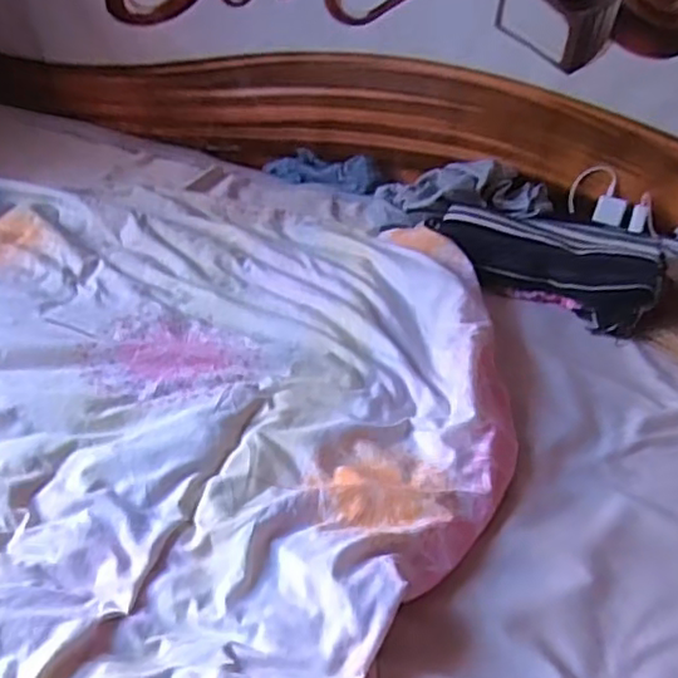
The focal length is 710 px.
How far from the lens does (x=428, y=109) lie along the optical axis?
138.2cm

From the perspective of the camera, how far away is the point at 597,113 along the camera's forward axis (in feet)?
4.208

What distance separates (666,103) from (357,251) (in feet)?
2.016

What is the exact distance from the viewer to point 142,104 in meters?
1.593

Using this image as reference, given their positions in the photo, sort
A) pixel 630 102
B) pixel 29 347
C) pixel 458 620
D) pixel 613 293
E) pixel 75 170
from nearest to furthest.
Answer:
pixel 458 620, pixel 29 347, pixel 613 293, pixel 630 102, pixel 75 170

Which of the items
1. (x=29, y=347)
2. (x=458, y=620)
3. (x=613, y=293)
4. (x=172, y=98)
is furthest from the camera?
(x=172, y=98)

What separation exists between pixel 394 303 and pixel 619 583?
485mm

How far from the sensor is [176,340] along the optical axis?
0.940m

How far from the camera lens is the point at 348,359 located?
0.922 metres

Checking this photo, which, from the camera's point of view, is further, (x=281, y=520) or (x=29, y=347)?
(x=29, y=347)

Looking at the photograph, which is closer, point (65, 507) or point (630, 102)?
point (65, 507)

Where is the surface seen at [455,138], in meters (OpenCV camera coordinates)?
(0.226, -0.389, 1.387)

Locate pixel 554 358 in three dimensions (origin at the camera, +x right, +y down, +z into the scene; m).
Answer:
(0.308, 0.028, 1.020)

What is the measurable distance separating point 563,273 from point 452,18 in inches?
20.03

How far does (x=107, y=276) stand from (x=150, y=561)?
50.8 cm

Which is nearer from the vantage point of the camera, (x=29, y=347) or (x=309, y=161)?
(x=29, y=347)

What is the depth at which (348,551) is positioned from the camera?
663 millimetres

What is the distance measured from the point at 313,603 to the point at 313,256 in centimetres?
61.0

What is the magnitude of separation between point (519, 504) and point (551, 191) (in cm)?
76.1

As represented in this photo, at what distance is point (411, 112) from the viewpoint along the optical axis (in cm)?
139.8

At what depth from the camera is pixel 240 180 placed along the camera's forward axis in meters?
1.406

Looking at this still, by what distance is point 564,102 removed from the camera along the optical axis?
1.287m

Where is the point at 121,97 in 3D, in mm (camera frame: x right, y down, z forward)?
(-486, -539, 1594)
